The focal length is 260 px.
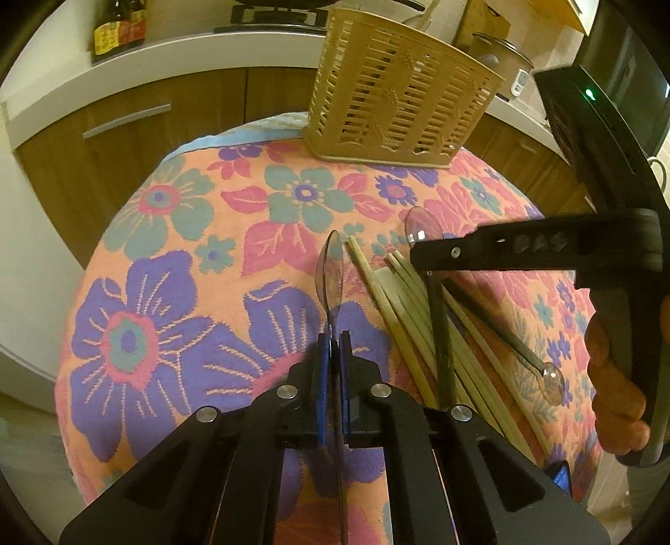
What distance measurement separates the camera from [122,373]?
0.308ft

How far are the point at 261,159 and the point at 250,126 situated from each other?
0.251 feet

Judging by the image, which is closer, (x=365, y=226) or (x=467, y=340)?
(x=467, y=340)

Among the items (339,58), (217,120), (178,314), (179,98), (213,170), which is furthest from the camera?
(217,120)

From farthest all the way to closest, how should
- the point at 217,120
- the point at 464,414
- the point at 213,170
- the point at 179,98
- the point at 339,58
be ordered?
the point at 217,120 > the point at 179,98 > the point at 213,170 > the point at 339,58 > the point at 464,414

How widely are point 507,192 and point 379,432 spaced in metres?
0.39

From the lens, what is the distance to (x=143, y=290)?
0.12 metres

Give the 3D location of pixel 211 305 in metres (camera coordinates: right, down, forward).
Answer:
(-0.067, 0.015, 0.129)

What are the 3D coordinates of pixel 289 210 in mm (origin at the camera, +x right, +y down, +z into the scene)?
(-32, -49, 180)

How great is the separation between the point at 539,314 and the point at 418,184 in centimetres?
18.1

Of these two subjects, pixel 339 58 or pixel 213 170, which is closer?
pixel 339 58

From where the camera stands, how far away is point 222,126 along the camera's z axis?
302 mm

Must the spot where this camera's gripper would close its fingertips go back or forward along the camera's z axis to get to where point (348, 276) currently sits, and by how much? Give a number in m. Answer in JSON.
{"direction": "forward", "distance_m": 0.030}

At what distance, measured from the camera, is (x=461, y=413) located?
0.205 feet

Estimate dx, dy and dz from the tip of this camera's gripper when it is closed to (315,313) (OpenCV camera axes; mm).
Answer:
(-11, -15, 11)

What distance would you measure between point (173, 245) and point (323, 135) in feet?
0.51

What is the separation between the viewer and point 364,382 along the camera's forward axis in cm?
8.4

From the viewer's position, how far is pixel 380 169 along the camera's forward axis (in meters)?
0.24

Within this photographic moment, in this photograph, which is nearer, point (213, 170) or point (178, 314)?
point (178, 314)

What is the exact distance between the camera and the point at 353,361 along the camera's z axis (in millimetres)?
94

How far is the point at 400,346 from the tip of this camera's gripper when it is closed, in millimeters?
40

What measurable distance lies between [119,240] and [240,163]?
120 mm

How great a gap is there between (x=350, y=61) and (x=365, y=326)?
0.630ft

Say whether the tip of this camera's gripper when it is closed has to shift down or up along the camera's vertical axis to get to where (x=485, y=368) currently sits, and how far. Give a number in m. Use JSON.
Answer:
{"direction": "down", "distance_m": 0.027}

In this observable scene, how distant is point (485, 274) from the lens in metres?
0.20

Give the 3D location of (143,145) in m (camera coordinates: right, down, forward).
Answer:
(-0.277, -0.192, 0.258)

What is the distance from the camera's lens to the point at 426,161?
0.26 meters
